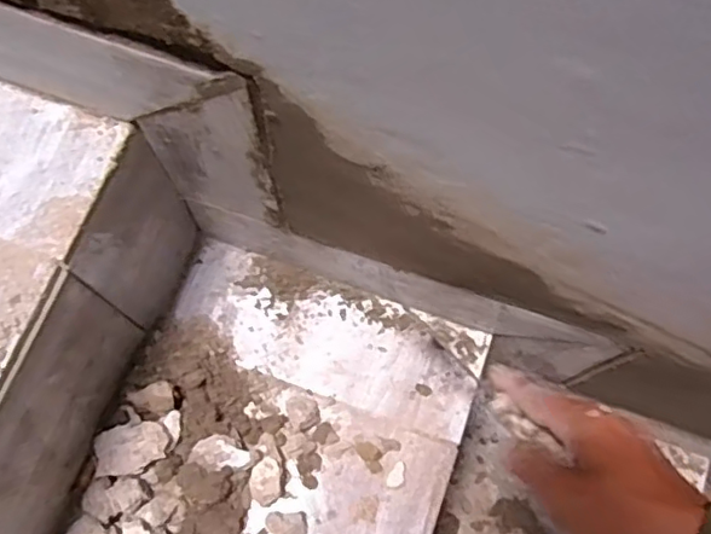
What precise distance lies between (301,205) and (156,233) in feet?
0.412

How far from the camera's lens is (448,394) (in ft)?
1.828

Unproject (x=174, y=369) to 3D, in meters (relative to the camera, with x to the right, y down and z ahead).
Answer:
(-0.138, 0.078, 0.538)

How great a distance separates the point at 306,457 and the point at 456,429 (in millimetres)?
118

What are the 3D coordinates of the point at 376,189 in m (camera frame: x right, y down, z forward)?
(0.012, -0.043, 0.385)

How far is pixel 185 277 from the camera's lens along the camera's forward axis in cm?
58.3

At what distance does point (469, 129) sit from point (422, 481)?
328mm

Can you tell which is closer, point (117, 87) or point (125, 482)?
point (117, 87)

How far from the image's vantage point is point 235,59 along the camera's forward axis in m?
0.309

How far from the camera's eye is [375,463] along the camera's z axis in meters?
0.536

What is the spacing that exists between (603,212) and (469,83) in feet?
0.346

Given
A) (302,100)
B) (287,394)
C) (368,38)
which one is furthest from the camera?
(287,394)

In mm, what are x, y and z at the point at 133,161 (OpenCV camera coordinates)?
(-136, -65, 432)

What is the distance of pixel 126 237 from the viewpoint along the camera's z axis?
1.506ft

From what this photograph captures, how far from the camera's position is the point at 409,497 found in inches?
20.97

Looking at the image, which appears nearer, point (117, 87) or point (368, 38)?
point (368, 38)

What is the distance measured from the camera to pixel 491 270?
0.437 meters

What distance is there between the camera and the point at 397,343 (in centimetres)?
56.8

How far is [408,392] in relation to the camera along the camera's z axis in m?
0.561

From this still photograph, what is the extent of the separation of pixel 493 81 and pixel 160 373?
0.371 meters

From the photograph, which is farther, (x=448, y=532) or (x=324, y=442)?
(x=448, y=532)

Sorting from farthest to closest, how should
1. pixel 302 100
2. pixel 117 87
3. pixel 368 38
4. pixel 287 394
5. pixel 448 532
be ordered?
pixel 448 532
pixel 287 394
pixel 117 87
pixel 302 100
pixel 368 38

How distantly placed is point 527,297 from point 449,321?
118mm
